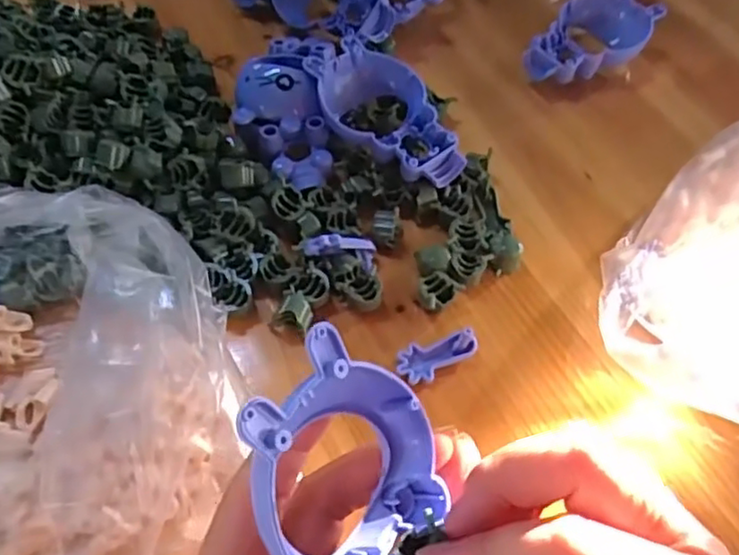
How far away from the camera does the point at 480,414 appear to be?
11.88 inches

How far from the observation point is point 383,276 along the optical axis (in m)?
0.346

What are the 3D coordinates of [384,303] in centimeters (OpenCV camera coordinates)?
(0.7, 1.3, 33.4)

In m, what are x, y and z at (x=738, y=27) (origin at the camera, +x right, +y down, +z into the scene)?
(0.274, -0.186, 0.491)

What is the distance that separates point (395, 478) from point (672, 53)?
0.403 meters

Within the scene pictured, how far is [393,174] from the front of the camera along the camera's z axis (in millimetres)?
367

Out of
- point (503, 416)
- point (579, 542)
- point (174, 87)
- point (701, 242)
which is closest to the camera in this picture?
point (579, 542)

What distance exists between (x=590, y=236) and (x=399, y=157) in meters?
0.113

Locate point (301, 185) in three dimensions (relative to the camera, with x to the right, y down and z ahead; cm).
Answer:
(-3.8, -5.1, 36.4)

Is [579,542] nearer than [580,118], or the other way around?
[579,542]

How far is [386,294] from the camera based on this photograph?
33.9cm

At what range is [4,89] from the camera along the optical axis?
0.347 metres

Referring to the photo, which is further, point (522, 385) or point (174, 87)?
point (174, 87)

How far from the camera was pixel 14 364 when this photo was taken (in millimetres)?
306

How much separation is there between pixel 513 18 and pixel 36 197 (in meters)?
0.353

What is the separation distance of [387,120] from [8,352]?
23.6cm

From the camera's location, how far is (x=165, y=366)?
0.286 meters

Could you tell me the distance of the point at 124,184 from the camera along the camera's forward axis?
1.166ft

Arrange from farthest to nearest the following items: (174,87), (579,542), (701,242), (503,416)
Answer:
1. (174,87)
2. (701,242)
3. (503,416)
4. (579,542)

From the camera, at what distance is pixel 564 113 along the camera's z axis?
428mm

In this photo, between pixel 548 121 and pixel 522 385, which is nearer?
pixel 522 385

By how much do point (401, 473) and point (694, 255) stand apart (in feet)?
0.746

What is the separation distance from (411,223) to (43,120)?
0.206 metres
